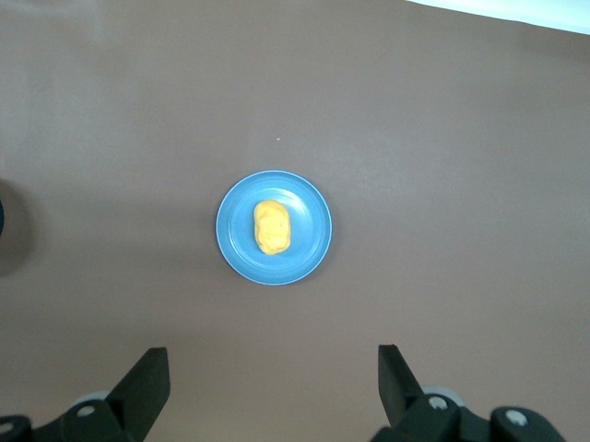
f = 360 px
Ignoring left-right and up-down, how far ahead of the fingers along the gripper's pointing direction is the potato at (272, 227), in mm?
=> 423 mm
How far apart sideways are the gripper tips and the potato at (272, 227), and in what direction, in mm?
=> left by 26 mm
